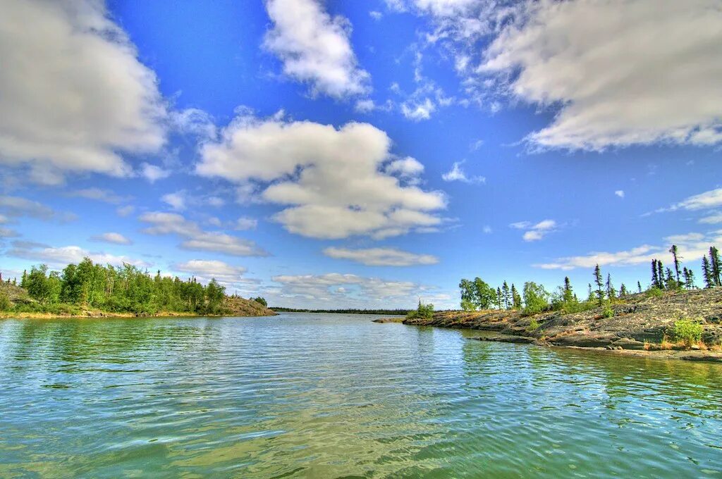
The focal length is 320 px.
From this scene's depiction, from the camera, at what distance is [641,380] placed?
78.1 ft

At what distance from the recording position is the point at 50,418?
13.3 metres

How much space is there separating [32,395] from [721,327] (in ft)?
208

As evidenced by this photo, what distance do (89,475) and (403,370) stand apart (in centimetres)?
2300

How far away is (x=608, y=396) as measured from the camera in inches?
749

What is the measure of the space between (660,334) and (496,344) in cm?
2179

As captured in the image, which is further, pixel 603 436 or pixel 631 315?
pixel 631 315

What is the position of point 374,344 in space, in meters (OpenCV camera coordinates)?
(2.07, 16.74, 51.28)

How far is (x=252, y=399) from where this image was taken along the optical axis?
56.7 ft

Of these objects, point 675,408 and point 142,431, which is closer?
point 142,431

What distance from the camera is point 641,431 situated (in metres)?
12.9

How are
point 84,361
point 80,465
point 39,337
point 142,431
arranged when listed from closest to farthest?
point 80,465, point 142,431, point 84,361, point 39,337

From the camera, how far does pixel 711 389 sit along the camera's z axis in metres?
20.7

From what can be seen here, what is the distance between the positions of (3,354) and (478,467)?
139ft

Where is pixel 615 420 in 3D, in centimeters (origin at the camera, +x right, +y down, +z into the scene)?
(1140, 809, 1445)

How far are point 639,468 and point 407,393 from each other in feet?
38.3

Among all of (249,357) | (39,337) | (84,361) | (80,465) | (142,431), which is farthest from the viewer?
(39,337)

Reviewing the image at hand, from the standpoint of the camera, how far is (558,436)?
40.4ft

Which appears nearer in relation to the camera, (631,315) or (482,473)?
(482,473)

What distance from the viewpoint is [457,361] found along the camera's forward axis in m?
34.3

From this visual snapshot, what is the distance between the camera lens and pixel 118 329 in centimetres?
6631

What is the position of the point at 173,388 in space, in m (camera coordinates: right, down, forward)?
(-11.18, 8.90, 19.28)

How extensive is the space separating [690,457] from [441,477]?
863 cm
